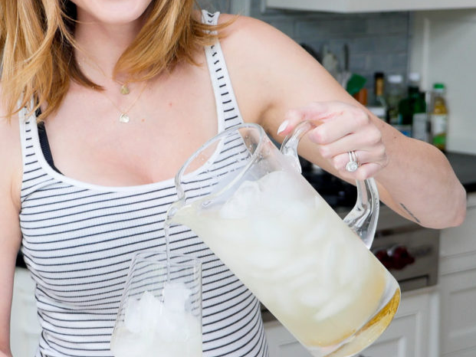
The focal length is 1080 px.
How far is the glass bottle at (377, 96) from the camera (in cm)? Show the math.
Endpoints: (378, 71), (378, 117)
Actual size ≈ 14.9 cm
Apparent size = 117 − 71 = 46 px
Distance = focal length × actual size / apparent size = 1080 × 14.9 / 46 = 349.8 cm
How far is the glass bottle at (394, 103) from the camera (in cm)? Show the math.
Endpoints: (395, 74), (395, 126)
Actual size ≈ 17.7 cm
Apparent size = 126 − 74 = 52 px
Distance = focal length × actual size / apparent size = 1080 × 17.7 / 52 = 367.6 cm
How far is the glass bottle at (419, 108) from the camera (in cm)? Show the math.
Endpoints: (414, 81), (417, 139)
Actual size ≈ 19.4 cm
Apparent size = √((417 − 414)² + (139 − 81)²) = 58 px
Distance = focal length × actual size / apparent size = 1080 × 19.4 / 58 = 361.2 cm
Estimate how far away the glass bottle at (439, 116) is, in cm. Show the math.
Endpoints: (439, 82), (438, 148)
Actual size ≈ 22.2 cm
Apparent size = √((439 − 438)² + (148 − 82)²) = 66 px
Distance = focal length × actual size / apparent size = 1080 × 22.2 / 66 = 363.3 cm
